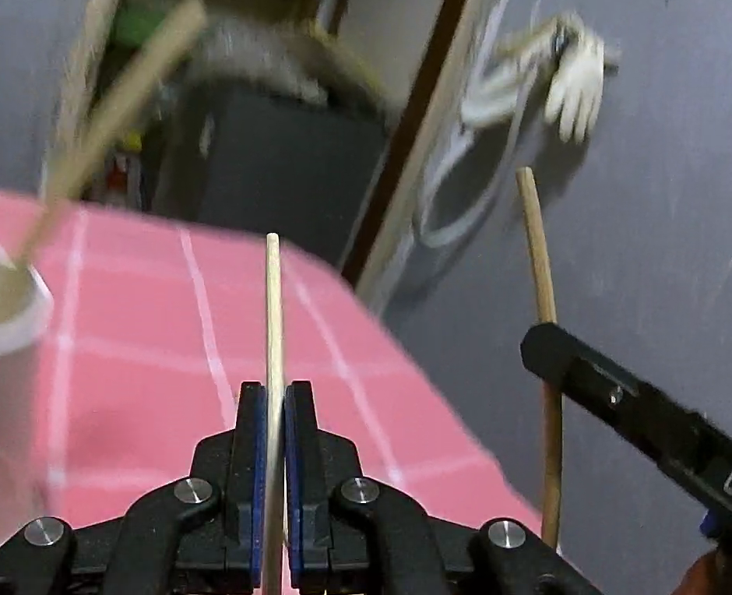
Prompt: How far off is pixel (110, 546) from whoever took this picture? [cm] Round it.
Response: 6 cm

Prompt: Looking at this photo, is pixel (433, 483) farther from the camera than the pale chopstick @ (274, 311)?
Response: Yep

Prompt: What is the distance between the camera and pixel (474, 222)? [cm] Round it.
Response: 103 cm

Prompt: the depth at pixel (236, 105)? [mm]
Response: 1074 mm

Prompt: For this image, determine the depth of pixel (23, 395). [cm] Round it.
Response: 12 cm

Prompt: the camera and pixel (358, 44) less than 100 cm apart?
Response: Nope

